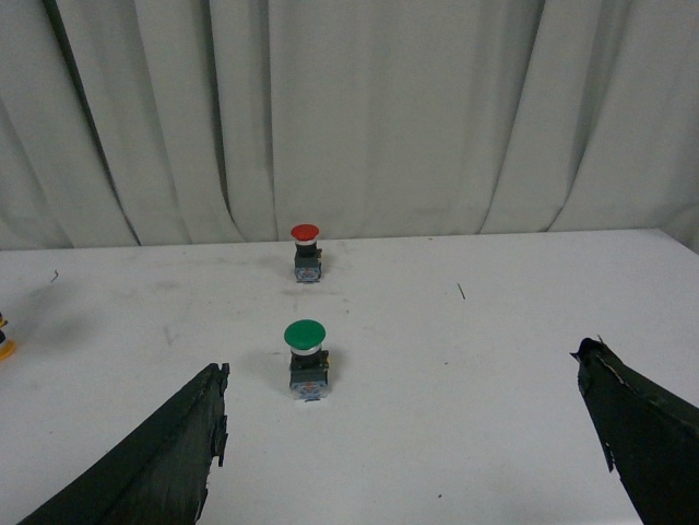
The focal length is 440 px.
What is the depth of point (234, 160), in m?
0.618
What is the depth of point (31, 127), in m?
0.576
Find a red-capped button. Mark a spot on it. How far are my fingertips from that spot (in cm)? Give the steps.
Where the fingertips would meet: pixel (384, 365), depth ~ 10.0 cm
Red-capped button: pixel (304, 232), depth ~ 57.9 cm
Ahead = object depth - fingertip depth = 57.9 - 10.0 = 47.9 cm
Right of the fingertips ~ -6.9 cm
Down from the fingertips ~ -6.9 cm
Total distance = sqrt(ahead**2 + right**2 + down**2) = sqrt(47.9**2 + (-6.9)**2 + (-6.9)**2) = 48.9 cm
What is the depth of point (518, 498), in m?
0.342
